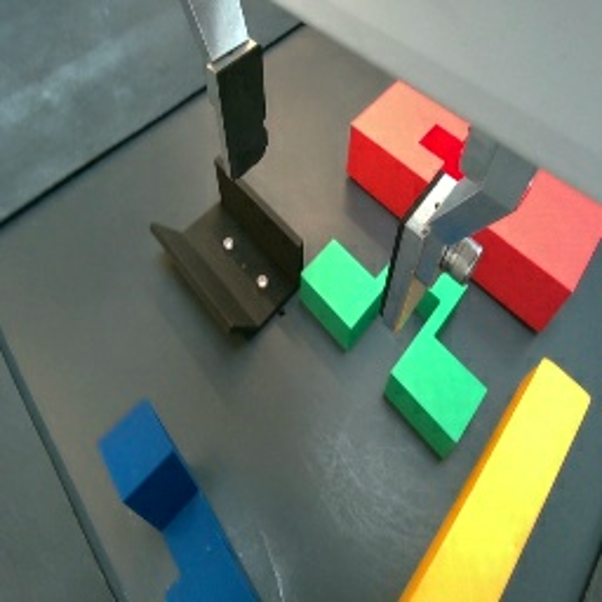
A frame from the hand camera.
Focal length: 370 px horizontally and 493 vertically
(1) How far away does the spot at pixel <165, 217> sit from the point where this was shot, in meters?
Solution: The camera is 0.398m from the spot at pixel <165, 217>.
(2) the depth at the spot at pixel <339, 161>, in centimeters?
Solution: The depth is 43.4cm.
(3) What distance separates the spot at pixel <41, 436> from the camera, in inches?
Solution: The camera is 11.7in from the spot at pixel <41, 436>.
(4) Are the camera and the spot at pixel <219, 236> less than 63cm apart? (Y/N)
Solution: Y.
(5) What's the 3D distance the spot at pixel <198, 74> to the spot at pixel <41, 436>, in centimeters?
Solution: Roughly 37.4cm in a straight line.
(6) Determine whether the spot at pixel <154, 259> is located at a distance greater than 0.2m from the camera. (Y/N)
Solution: Y.
